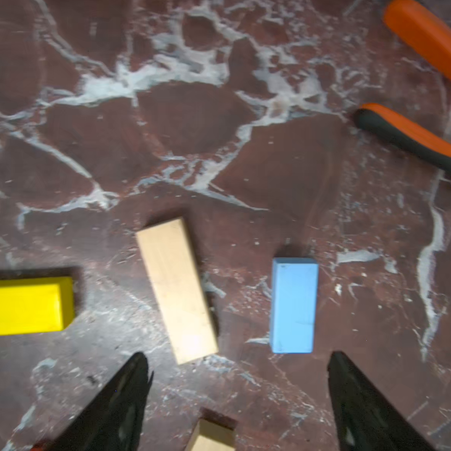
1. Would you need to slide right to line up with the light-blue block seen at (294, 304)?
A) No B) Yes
B
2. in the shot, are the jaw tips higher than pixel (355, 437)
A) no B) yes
B
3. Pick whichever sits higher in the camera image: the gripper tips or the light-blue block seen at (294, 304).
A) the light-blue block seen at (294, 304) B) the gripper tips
A
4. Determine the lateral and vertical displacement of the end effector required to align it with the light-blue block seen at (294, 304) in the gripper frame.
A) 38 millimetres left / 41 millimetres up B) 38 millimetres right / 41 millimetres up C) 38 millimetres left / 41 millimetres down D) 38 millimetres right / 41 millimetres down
D
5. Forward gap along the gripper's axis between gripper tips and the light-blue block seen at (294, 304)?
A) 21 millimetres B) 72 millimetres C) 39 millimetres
B
